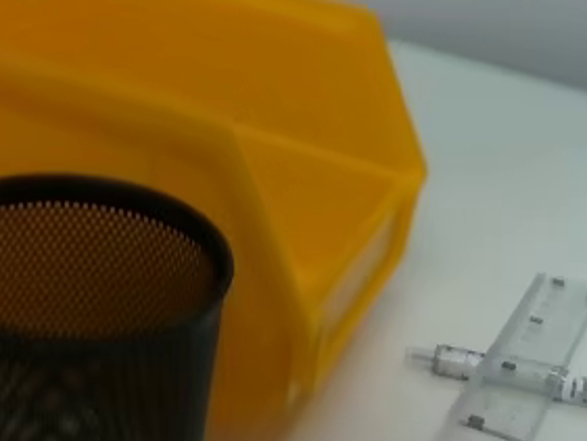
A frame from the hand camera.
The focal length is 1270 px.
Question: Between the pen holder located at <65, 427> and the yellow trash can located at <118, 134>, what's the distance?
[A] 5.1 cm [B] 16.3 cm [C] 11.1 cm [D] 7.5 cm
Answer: [C]

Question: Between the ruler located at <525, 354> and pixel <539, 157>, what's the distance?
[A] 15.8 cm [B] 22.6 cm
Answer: [B]

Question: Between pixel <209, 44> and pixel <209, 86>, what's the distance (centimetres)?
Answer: 1.7 cm.

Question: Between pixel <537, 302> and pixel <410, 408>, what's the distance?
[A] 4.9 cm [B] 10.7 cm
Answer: [B]

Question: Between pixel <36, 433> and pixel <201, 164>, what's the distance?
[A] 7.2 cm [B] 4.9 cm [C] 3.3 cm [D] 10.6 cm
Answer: [D]

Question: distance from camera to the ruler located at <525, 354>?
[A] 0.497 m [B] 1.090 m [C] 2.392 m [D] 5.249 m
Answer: [A]

